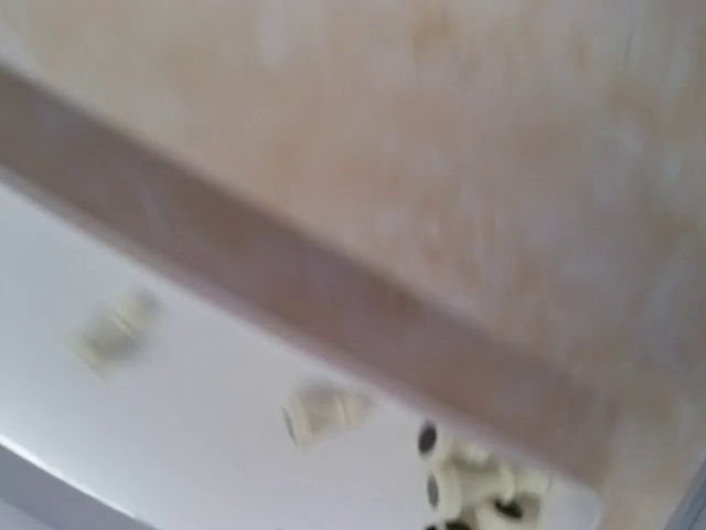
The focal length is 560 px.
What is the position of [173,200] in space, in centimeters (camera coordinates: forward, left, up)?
(16.6, 5.3, 2.0)

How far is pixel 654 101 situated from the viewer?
18.2 centimetres

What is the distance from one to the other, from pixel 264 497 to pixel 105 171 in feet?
0.368

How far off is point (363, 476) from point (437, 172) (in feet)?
0.320

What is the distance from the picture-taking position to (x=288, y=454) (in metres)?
0.167

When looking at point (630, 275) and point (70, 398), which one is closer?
point (70, 398)

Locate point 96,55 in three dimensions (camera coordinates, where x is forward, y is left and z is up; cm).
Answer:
(16.3, 7.9, 6.6)

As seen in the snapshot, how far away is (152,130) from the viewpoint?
0.165m

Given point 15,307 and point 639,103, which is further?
point 639,103

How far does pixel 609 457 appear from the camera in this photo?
18.3cm

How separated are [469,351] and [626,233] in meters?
0.069

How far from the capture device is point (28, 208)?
15.9 cm

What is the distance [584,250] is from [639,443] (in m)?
0.074

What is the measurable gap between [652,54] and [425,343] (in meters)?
0.132

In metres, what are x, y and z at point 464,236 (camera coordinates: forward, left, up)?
(0.175, -0.037, 0.009)

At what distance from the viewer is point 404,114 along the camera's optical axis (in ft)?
0.567

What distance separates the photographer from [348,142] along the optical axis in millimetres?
171

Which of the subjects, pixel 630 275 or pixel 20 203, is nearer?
pixel 20 203

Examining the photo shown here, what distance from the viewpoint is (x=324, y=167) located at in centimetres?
17.1

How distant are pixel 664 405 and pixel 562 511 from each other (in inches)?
2.27

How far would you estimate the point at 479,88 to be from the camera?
175 millimetres
